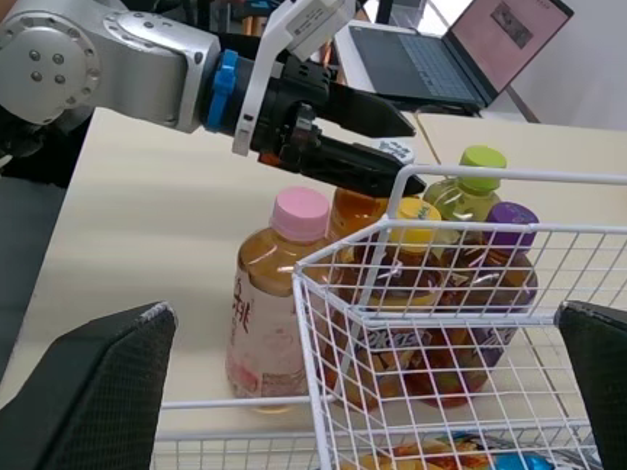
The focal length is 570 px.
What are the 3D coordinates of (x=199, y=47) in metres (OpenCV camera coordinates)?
(-0.066, -0.108, 0.335)

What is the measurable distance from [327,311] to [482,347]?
0.170 meters

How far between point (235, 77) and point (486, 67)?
1.026 meters

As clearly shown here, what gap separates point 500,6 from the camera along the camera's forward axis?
129.3 cm

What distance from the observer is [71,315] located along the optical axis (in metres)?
0.417

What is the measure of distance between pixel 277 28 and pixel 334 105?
7.1 cm

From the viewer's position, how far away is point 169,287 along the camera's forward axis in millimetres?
459

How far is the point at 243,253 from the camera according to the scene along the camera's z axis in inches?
13.00

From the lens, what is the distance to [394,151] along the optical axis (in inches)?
14.25

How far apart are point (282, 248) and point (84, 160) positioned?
356 millimetres

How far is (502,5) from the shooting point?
1287 mm

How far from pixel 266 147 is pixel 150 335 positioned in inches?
10.42

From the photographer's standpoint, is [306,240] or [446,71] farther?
[446,71]

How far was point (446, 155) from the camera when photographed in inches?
27.93

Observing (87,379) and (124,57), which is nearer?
(87,379)

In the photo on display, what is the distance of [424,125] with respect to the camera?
2.515 feet

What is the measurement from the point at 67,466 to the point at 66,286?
41.6cm

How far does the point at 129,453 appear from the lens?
77mm

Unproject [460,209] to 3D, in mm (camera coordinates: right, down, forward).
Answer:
(98, -16, 377)

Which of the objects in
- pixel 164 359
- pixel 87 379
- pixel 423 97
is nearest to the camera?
pixel 87 379

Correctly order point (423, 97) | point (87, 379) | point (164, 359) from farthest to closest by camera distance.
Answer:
point (423, 97), point (164, 359), point (87, 379)

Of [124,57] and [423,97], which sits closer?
[124,57]

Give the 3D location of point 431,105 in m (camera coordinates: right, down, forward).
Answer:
(0.237, -0.259, 1.148)
